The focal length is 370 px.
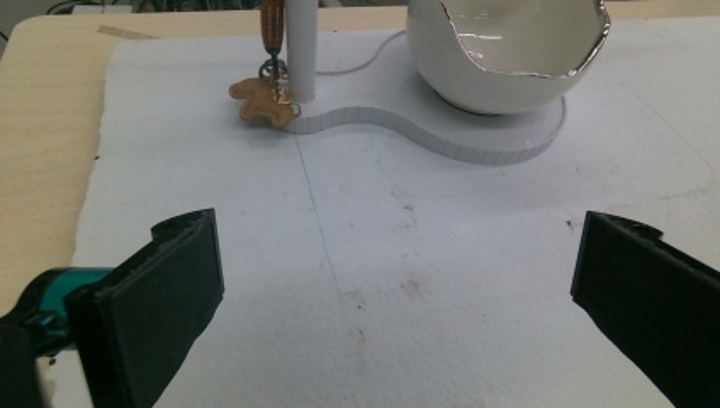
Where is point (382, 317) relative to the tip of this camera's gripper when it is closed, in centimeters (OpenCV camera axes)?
(0.3, 5.5, 8.9)

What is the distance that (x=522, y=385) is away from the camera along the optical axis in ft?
0.626

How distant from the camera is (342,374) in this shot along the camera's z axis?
184 millimetres

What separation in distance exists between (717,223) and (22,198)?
0.487 meters

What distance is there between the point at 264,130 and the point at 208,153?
0.044 metres

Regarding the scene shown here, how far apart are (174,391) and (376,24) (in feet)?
1.251

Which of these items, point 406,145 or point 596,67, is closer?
point 406,145

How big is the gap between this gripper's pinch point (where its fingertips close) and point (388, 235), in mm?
120

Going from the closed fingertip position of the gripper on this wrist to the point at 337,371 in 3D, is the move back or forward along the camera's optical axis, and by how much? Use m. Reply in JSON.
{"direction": "forward", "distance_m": 0.071}

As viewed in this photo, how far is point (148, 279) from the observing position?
6.1cm

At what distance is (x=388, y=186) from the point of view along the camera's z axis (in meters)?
0.255

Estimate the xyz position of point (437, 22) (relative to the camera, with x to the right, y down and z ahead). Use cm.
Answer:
(4.9, -11.5, 23.3)

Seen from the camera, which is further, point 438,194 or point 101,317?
point 438,194

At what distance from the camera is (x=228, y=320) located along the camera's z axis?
19.2 centimetres

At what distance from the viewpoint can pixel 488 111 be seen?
0.884 ft

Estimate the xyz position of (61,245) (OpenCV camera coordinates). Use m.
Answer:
(-0.182, 0.025, 0.223)

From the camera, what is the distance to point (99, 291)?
0.177ft

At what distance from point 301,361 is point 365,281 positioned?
2.18 inches

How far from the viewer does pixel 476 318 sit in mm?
209

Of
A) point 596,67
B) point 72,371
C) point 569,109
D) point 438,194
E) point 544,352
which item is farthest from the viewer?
point 596,67

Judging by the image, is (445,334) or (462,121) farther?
(462,121)

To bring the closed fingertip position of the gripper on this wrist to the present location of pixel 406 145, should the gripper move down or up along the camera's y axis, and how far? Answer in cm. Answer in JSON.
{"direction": "up", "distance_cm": 5.2}

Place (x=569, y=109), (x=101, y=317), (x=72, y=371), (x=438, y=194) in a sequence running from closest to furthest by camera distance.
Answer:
(x=101, y=317) < (x=72, y=371) < (x=438, y=194) < (x=569, y=109)

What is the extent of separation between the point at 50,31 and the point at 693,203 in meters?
0.569

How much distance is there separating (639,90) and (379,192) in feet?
1.001

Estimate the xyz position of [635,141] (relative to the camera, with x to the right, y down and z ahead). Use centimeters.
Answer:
(23.8, -5.4, 31.6)

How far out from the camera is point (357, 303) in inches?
8.09
